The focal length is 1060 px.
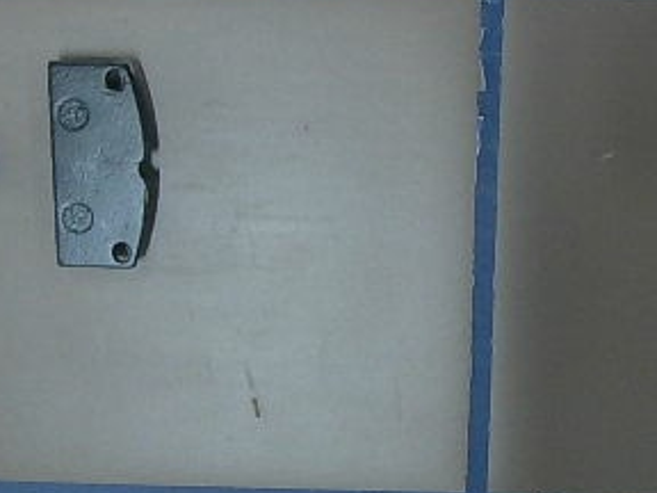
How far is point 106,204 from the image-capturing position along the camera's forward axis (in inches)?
18.76

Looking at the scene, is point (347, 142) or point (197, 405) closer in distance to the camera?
point (347, 142)

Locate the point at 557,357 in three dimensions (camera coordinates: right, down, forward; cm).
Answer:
(10.4, 5.0, 47.3)

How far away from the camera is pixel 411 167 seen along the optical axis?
463 mm

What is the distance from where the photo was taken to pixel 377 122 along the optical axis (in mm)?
460

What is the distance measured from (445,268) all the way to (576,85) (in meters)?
0.099

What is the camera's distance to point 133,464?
20.16 inches

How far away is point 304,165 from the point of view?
46.9cm

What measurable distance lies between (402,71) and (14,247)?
0.628 feet

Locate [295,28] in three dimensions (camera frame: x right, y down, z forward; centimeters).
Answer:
(-1.4, -9.3, 45.6)

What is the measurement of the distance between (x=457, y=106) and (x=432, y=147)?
0.83 inches

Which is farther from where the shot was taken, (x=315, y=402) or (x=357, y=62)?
(x=315, y=402)

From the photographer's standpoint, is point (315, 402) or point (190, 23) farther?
point (315, 402)

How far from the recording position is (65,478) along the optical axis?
51.8 cm

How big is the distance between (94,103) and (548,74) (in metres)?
0.194

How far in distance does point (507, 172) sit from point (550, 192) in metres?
0.021

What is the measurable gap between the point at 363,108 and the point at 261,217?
2.65 inches

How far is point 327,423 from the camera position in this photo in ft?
1.623

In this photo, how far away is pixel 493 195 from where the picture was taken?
1.510ft

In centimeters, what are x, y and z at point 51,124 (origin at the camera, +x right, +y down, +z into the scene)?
(-12.0, -5.3, 48.0)

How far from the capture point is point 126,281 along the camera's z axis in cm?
49.2
